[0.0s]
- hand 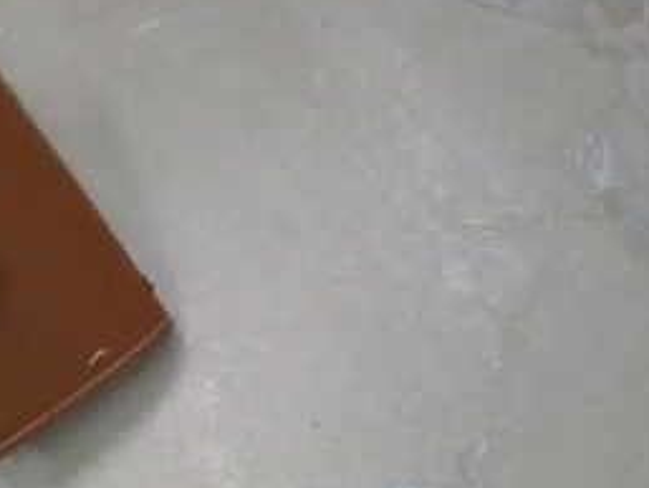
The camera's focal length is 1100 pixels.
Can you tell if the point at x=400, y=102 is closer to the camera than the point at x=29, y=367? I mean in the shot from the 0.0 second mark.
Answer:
nope
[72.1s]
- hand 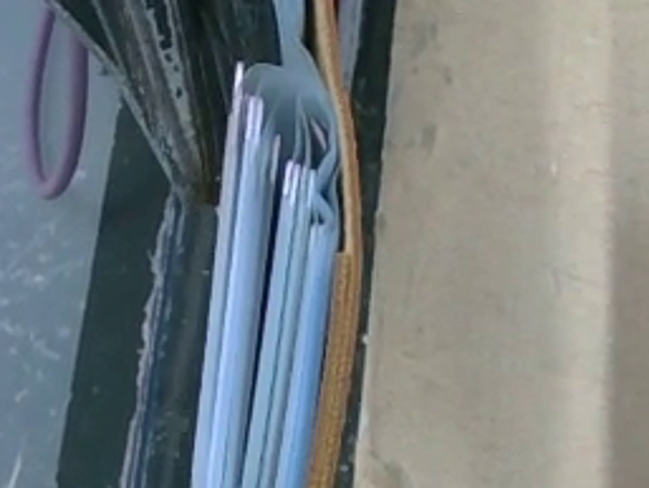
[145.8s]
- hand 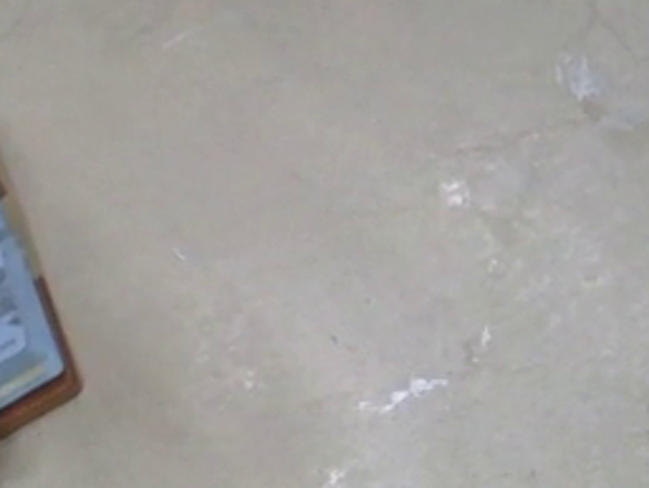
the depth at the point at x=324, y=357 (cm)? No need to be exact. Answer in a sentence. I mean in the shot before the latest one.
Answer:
Measured from the camera, the point at x=324, y=357 is 13 centimetres away.
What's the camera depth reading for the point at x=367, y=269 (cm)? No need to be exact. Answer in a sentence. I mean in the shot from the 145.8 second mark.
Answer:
Measured from the camera, the point at x=367, y=269 is 39 centimetres away.
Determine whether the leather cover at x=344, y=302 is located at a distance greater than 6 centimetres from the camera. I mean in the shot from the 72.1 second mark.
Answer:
yep
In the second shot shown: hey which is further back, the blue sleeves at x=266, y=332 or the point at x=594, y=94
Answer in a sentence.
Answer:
Given the blue sleeves at x=266, y=332 and the point at x=594, y=94, the farther one from the lens is the point at x=594, y=94.
